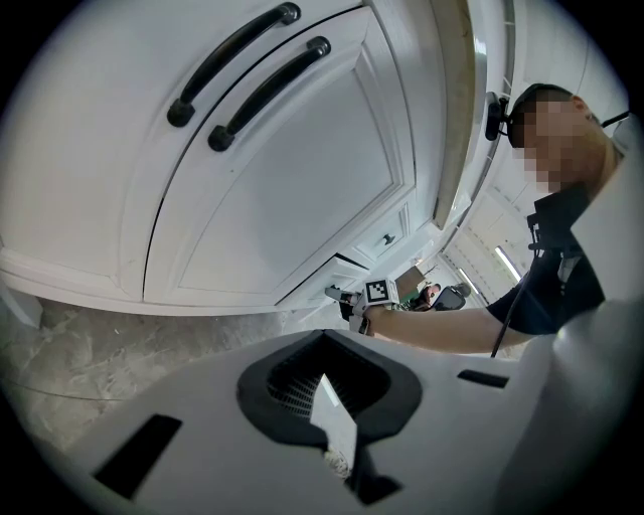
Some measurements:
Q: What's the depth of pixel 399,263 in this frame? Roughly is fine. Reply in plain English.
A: It's roughly 97 cm from the lens.
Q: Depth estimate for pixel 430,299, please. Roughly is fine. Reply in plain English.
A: Around 314 cm.
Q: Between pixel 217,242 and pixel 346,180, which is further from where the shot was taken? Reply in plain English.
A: I'd go with pixel 346,180.
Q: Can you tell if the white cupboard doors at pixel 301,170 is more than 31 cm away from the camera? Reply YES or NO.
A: NO
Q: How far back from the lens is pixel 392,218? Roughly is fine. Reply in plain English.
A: The depth is 36 cm.
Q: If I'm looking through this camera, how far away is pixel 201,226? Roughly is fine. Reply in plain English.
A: It's about 14 cm away.
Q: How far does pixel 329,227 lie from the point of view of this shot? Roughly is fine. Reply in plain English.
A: Roughly 26 cm.
